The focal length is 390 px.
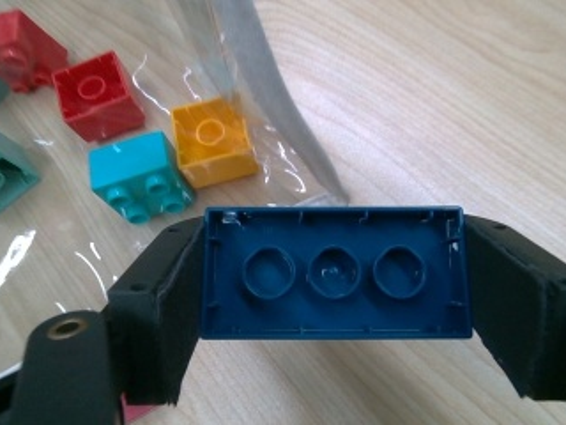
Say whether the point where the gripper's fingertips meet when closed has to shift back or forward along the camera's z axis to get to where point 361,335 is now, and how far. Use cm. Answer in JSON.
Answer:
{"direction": "back", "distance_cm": 2.9}

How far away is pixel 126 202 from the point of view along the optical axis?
15.9 centimetres

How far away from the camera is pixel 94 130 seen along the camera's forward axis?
18.8 centimetres

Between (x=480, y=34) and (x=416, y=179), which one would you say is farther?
(x=480, y=34)

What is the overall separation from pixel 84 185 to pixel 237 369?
116 mm

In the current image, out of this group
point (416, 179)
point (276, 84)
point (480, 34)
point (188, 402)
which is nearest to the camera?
point (276, 84)

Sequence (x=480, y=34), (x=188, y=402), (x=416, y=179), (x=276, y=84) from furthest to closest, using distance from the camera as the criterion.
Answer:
1. (x=480, y=34)
2. (x=416, y=179)
3. (x=188, y=402)
4. (x=276, y=84)

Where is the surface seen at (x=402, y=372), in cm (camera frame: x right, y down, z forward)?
(4.6, 6.1, 14.5)

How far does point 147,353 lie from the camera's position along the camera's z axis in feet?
0.222

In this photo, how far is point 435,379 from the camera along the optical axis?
14.2 cm

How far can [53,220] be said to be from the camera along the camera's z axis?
18.7 centimetres

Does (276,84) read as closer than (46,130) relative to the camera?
Yes

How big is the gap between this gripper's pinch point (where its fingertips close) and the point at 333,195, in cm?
5.7

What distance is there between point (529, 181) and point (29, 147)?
24.5 centimetres

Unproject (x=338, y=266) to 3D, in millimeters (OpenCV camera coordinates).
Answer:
(13, 12, 88)

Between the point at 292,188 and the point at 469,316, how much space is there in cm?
10.3

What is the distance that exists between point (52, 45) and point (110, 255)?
0.402 ft

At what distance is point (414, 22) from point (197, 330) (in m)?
0.195

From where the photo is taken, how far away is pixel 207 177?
0.558 feet

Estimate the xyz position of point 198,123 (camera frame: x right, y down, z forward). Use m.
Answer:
(-0.036, -0.039, 0.169)

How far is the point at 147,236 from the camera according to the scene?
0.178m

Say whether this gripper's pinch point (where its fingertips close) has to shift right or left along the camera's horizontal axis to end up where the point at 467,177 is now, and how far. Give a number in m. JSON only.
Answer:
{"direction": "right", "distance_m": 0.069}

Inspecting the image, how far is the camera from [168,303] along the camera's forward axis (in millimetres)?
70

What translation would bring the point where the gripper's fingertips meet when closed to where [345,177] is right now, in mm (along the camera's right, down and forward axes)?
(16, -22, 64)

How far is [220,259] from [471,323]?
0.197 feet

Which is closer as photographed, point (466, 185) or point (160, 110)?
point (466, 185)

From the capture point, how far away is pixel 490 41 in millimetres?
191
